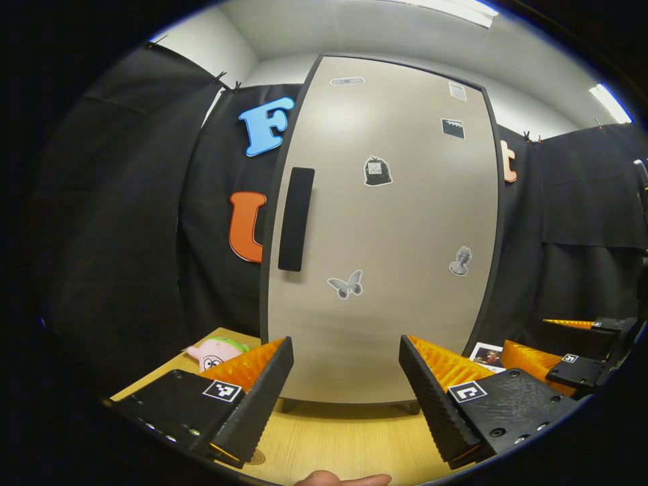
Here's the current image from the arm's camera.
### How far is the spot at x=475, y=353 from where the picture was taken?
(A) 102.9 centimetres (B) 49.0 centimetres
B

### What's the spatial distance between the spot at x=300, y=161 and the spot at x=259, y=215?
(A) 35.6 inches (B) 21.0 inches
B

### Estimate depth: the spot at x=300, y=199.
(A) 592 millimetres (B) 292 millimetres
B

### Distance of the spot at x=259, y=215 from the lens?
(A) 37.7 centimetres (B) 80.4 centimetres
B

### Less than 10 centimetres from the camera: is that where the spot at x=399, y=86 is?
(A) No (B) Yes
A

